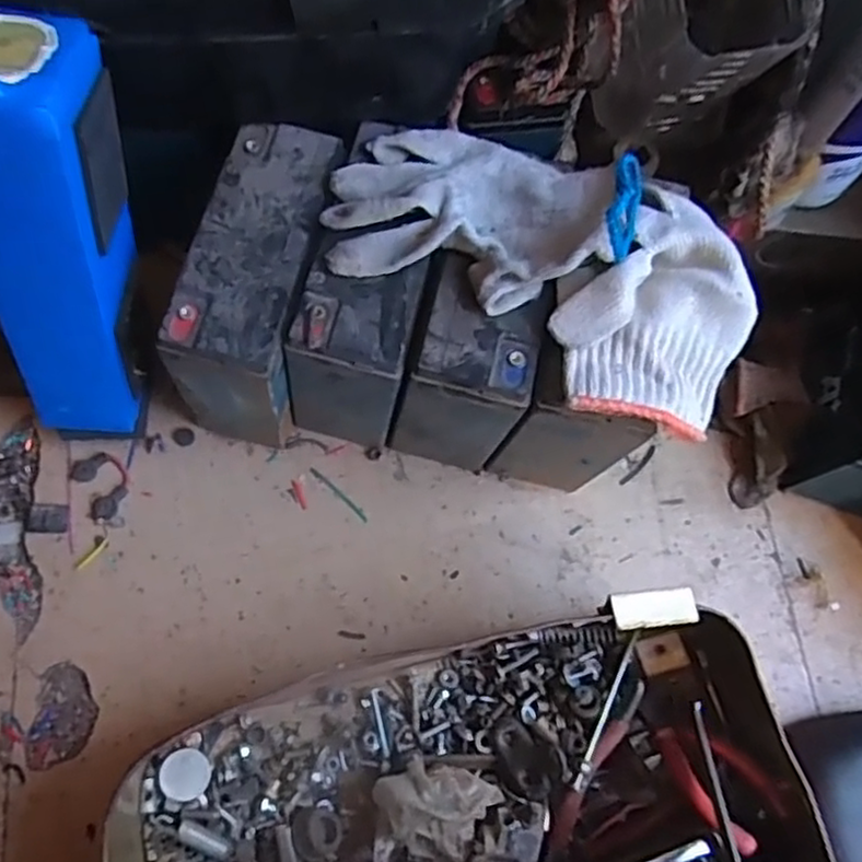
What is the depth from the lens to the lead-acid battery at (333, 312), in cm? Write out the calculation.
Edges: (400, 128), (316, 433)
Real size across the view ~ 23.9 cm
Apparent size = sqrt((400 - 316)**2 + (433 - 128)**2) = 316 px
Focal length ~ 730 px
Depth = focal length * real size / apparent size = 730 * 23.9 / 316 = 55.2 cm
